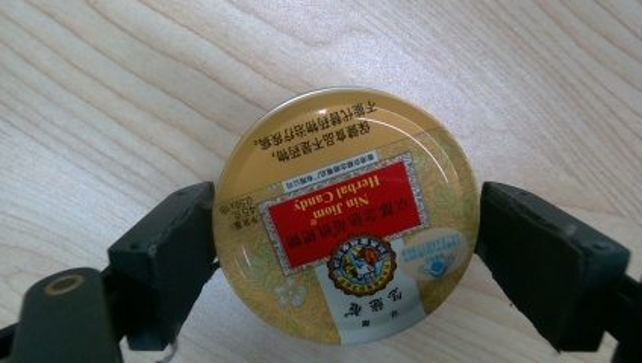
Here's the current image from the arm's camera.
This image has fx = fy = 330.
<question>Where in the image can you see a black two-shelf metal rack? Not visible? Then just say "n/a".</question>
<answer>n/a</answer>
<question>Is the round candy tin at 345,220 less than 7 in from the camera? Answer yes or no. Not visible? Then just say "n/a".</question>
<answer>yes</answer>
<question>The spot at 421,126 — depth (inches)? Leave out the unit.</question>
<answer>2.8</answer>
